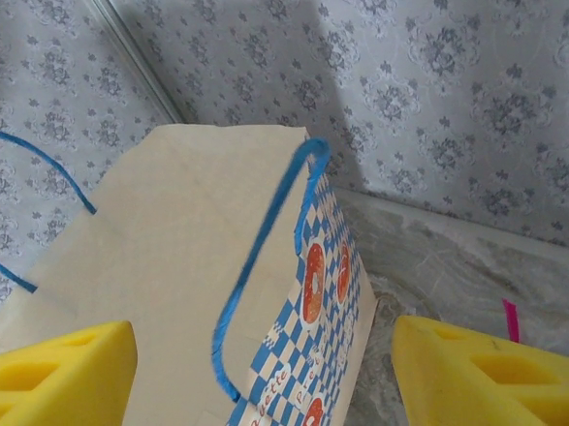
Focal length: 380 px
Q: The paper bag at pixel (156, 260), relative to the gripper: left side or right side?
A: left
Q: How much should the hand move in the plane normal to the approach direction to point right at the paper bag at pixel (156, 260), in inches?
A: left: 4.0 in, then down: 5.7 in
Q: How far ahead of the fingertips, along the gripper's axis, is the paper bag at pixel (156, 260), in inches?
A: ~9.3 in
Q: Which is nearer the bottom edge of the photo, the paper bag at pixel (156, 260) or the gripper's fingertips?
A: the gripper's fingertips
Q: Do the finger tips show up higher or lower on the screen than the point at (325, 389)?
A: higher
